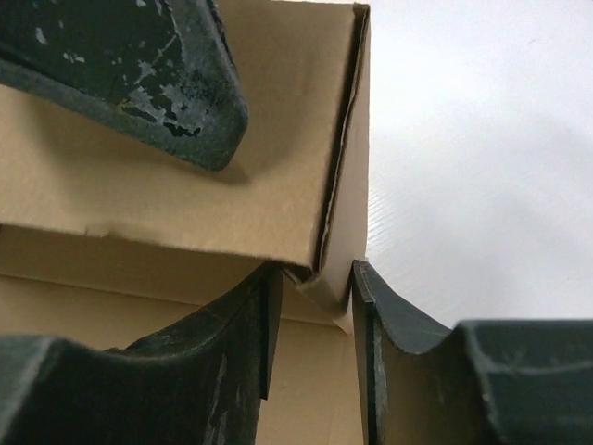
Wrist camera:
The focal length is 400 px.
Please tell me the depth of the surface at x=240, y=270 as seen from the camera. 260 millimetres
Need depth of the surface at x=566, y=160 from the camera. 281 millimetres
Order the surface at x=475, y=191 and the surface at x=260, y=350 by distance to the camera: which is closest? the surface at x=260, y=350
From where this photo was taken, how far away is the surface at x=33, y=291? 271 millimetres
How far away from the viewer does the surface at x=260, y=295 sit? 120 millimetres
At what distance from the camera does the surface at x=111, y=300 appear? 262 millimetres
